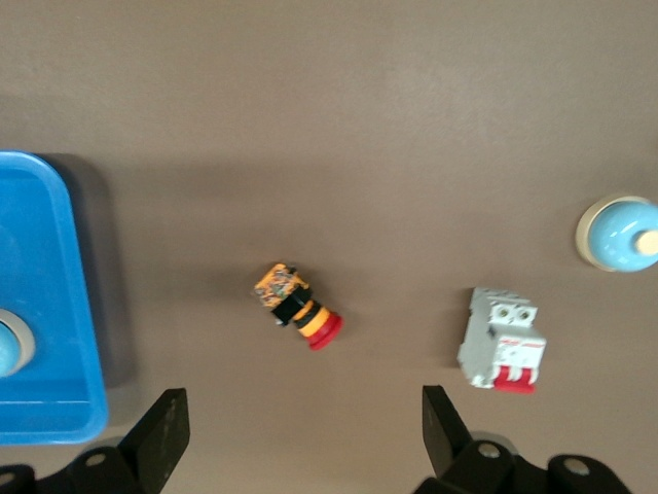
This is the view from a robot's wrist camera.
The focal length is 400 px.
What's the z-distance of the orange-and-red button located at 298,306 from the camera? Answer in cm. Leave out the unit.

32.9

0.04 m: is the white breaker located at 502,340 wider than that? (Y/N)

Y

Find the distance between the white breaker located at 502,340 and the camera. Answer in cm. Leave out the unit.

30.1

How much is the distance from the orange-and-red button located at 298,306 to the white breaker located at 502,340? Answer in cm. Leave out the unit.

16.1

